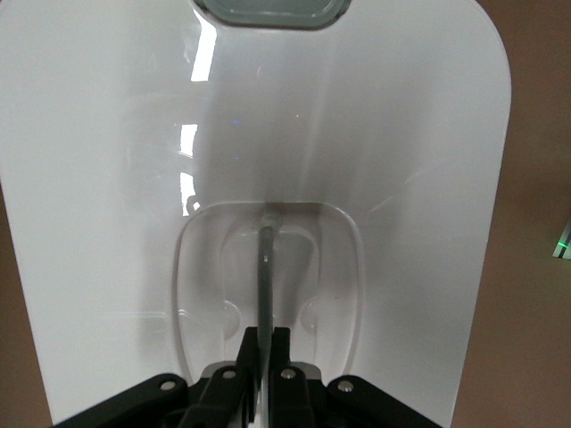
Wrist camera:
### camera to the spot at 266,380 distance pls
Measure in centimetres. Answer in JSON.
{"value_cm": 14.9}

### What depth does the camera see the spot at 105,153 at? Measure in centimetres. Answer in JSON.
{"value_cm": 17.8}

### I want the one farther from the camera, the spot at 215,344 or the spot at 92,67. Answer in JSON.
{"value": "spot at 215,344"}

